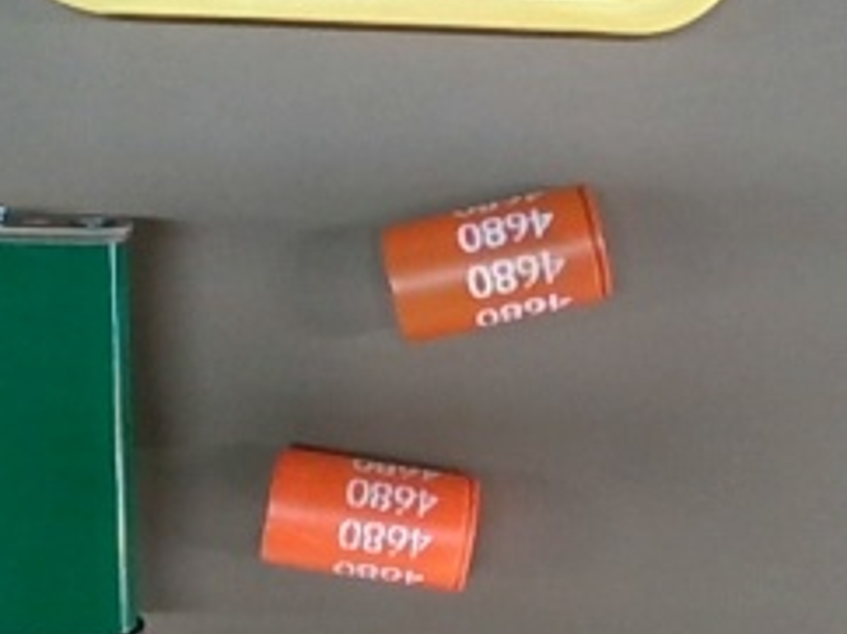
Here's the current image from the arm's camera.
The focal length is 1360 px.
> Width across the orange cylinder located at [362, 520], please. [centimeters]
Approximately 4.7 centimeters.
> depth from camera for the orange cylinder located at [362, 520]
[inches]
Roughly 20.6 inches.
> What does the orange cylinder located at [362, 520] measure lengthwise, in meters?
Around 0.079 meters, longest side.
